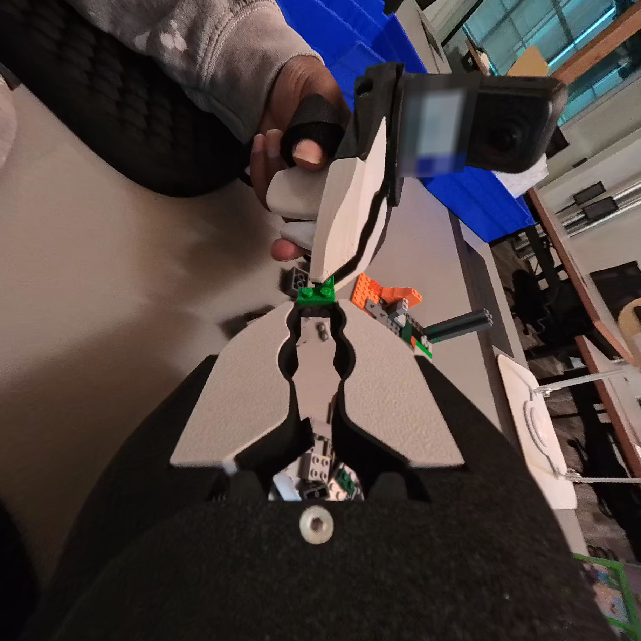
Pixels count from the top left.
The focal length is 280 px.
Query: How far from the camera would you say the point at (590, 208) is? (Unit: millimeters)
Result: 3894 millimeters.
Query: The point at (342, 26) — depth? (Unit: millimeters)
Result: 487 millimeters.
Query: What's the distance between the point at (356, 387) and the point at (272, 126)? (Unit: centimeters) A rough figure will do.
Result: 21 centimeters.
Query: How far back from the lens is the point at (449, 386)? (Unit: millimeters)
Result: 83 millimeters.
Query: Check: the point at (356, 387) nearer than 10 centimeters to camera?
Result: Yes.
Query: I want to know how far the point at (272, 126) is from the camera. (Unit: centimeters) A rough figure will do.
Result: 21 centimeters.
